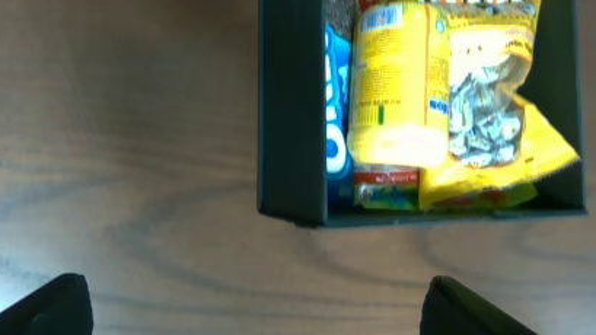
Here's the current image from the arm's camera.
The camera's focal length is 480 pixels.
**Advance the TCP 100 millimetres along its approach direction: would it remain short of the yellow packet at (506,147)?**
yes

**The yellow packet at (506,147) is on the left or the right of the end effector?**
right

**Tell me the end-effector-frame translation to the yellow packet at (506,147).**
164 millimetres right, 71 millimetres down, 199 millimetres forward

